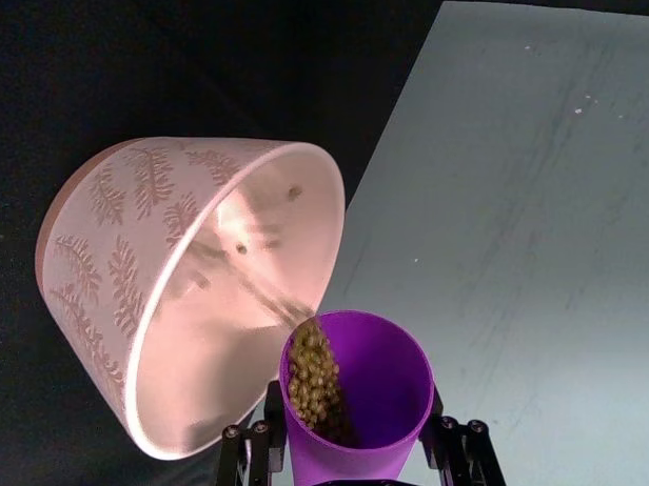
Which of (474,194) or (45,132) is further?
(474,194)

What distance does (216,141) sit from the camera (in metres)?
0.158

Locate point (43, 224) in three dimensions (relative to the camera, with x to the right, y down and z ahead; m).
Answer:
(-0.107, -0.007, 0.156)

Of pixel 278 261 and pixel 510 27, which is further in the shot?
pixel 510 27

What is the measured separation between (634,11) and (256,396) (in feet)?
2.422

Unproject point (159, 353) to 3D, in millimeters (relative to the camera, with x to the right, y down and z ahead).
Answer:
(-79, 53, 198)

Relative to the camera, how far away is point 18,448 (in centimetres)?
19.2

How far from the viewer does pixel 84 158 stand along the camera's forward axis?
0.533ft

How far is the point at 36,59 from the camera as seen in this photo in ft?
0.431

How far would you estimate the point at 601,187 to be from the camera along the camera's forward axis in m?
0.640

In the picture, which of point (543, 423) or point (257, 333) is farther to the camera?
point (543, 423)

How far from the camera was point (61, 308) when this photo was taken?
0.486ft

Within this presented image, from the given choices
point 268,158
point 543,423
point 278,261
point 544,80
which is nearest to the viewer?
point 268,158

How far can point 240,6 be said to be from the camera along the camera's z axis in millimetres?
202

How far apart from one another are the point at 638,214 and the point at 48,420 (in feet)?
2.452

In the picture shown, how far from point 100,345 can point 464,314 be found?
621 millimetres

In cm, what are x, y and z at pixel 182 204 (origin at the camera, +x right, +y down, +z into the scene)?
(-4.2, -1.1, 12.3)

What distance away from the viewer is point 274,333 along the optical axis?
0.229 m

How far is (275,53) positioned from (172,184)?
14.4 cm

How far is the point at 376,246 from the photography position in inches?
28.85

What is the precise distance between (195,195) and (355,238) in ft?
2.072

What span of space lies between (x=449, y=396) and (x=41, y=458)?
577mm

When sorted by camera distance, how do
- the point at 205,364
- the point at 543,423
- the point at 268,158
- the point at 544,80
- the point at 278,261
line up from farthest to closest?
the point at 544,80
the point at 543,423
the point at 278,261
the point at 205,364
the point at 268,158
